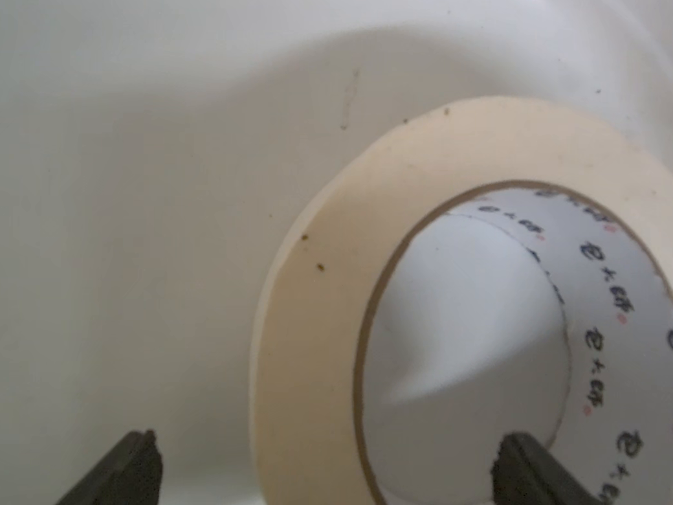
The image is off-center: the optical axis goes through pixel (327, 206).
Question: What is the position of the cream masking-tape roll relative to the gripper's fingertip point, as x, y, z in centimetres with camera axes x right, y forward, z up?
Answer: (5.1, 3.4, 3.0)

